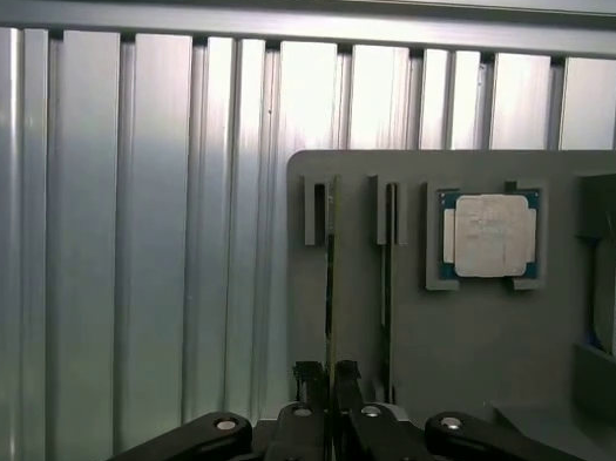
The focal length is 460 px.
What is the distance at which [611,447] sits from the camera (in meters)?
0.264

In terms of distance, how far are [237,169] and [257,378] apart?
0.390 ft

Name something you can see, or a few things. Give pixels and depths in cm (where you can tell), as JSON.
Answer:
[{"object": "ram", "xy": [330, 282]}, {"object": "grey holder block", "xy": [482, 360], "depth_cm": 25.7}, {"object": "square silver processor chip", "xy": [492, 235], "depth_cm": 24.0}]

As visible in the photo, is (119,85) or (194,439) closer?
(194,439)

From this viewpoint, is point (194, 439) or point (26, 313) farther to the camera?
point (26, 313)

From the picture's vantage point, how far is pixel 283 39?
10.06 inches

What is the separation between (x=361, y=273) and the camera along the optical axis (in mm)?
253

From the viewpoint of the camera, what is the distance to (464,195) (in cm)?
23.9

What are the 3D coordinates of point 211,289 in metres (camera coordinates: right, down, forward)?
(-0.054, 0.033, 0.260)

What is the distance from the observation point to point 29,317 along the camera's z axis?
259 millimetres

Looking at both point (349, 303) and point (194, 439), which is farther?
point (349, 303)

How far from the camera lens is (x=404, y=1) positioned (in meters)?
0.252

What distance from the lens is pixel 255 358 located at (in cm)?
26.2

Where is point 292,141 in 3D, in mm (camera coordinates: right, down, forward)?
(-8, -49, 257)

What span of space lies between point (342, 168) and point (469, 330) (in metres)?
0.114

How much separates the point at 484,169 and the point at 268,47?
0.138 m

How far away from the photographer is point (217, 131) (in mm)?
256

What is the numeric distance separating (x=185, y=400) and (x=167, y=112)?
163 millimetres
